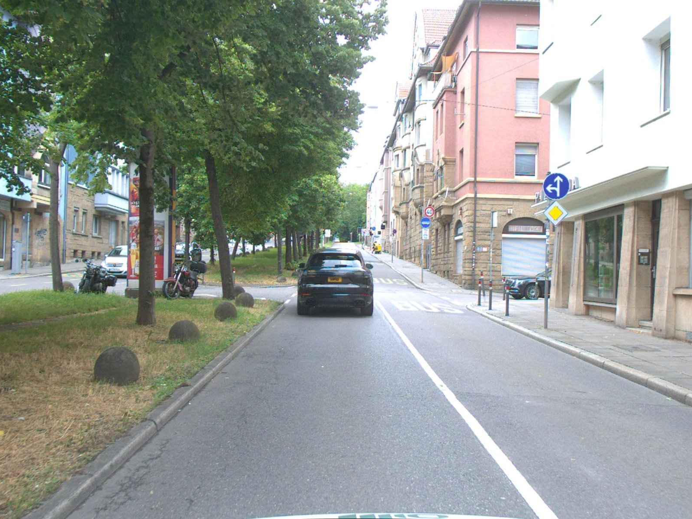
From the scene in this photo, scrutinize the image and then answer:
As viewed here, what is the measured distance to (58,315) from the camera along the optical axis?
1448 cm

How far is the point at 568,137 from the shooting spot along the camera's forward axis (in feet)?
68.9

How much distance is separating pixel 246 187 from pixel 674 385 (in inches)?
573

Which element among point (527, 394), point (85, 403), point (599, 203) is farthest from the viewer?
point (599, 203)

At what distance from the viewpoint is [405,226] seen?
72.0m

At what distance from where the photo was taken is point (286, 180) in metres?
22.3

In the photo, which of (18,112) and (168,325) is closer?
(168,325)

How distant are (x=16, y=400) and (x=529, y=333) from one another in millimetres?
11498

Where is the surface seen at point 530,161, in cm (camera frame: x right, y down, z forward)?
(984, -495, 3701)

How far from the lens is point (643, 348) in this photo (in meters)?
11.9

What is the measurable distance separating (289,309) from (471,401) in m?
13.1

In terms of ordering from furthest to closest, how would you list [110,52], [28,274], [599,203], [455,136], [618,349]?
[455,136] → [28,274] → [599,203] → [618,349] → [110,52]

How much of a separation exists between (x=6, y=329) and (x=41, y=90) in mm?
4498

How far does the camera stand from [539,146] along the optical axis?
36695 millimetres

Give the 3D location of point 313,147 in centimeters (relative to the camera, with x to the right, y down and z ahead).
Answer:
(-93, -302, 1979)

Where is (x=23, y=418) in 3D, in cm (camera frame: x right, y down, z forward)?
(-272, 127, 594)

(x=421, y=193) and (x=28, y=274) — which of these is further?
(x=421, y=193)

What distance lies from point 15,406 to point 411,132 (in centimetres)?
6374

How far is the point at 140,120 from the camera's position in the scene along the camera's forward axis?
706cm

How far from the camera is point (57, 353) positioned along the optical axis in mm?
8904

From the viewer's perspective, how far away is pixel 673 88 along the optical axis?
45.2ft

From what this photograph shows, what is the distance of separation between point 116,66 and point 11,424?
12.4 feet

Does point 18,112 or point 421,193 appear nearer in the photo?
point 18,112
